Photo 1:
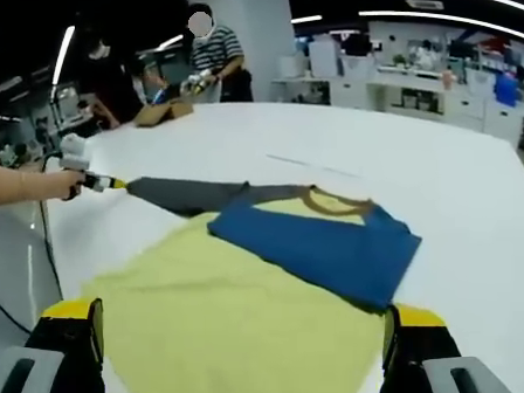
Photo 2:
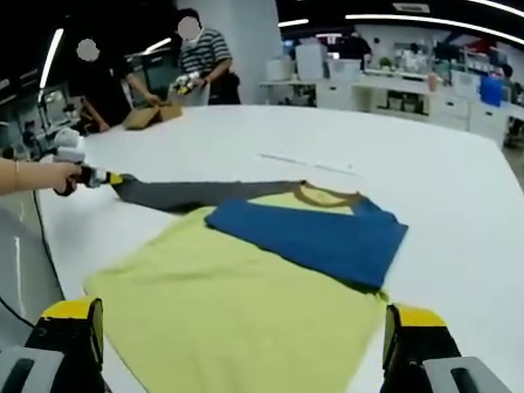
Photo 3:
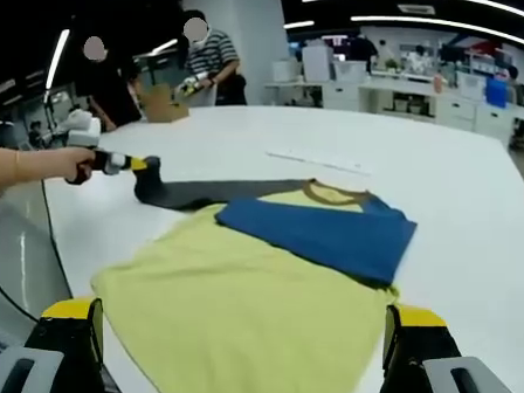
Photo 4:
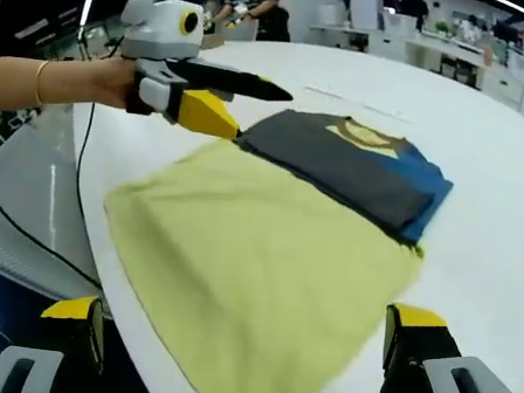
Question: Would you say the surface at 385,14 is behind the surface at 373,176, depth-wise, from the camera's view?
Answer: Yes.

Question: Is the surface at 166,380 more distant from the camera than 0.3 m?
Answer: No.

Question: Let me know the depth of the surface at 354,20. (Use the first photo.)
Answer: It's about 4.03 m away.

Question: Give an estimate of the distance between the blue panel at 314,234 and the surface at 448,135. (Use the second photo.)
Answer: Around 0.73 m.

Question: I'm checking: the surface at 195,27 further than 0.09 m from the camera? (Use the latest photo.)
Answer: Yes.

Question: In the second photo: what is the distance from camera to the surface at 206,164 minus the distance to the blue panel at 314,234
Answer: The surface at 206,164 is farther by 0.28 m.

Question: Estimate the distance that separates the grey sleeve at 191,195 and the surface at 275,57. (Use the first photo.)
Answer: It comes to 2.95 m.

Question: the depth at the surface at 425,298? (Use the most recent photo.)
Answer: I'd say 0.18 m.

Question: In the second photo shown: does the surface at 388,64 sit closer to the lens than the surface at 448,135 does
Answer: No.

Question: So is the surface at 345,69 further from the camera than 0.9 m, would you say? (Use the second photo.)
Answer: Yes.

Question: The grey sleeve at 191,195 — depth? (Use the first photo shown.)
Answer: About 0.51 m from the camera.

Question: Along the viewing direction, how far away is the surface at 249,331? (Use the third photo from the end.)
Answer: Depth: 0.24 m.

